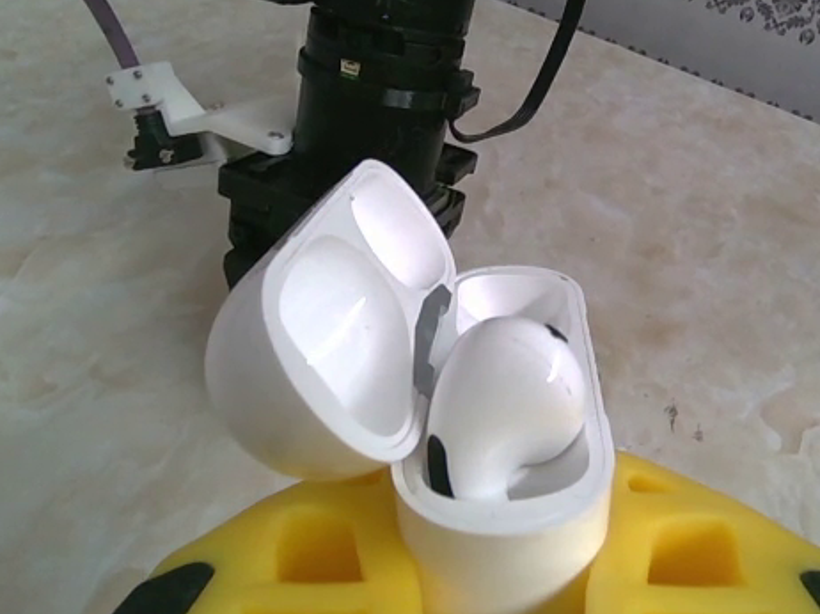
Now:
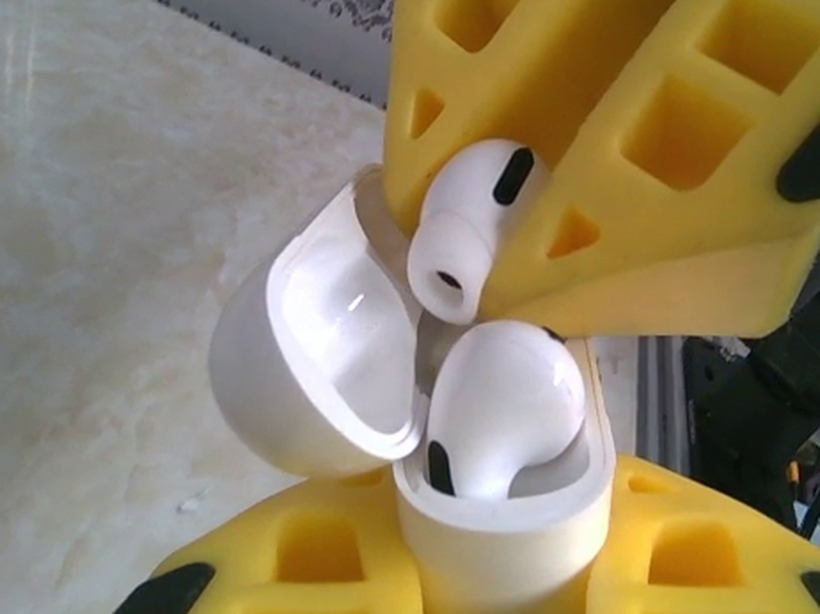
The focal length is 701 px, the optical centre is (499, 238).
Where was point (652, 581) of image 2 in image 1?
moved
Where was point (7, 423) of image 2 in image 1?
hidden
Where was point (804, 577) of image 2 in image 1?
on the gripper
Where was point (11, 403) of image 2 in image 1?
hidden
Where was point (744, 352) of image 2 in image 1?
out of view
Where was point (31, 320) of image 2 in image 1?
hidden
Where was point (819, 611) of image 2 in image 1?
on the gripper
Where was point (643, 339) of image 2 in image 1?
out of view
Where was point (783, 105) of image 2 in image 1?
out of view
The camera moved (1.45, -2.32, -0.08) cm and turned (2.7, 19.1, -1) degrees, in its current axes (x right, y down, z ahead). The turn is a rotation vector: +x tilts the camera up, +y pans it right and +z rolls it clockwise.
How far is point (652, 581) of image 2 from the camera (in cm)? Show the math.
Match in image 1: it moved, so can't triangulate
Depth: about 7.1 cm
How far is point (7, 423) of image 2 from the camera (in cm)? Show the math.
Match in image 1: hidden, so can't triangulate
Depth: about 29.9 cm
